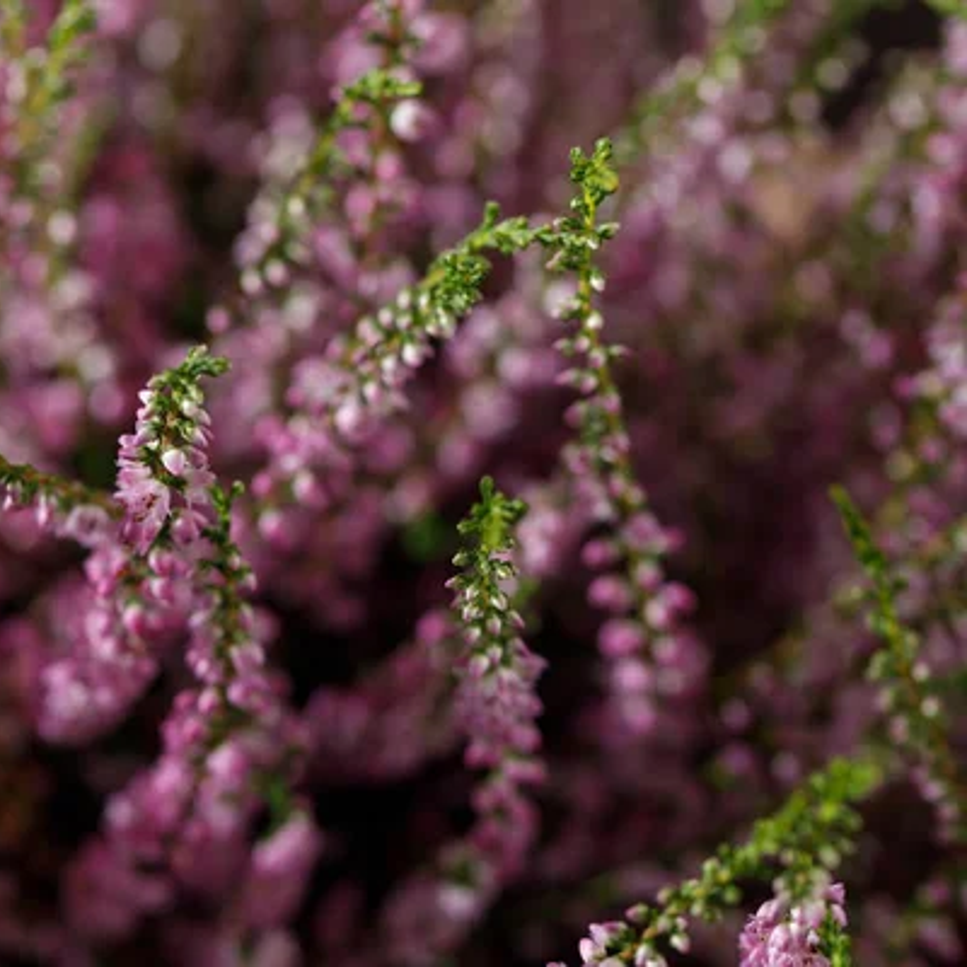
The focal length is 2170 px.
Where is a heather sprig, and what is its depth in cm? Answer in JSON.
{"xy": [612, 475], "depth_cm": 26.7}
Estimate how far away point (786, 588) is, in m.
0.356
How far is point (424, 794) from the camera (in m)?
0.338
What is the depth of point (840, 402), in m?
0.358
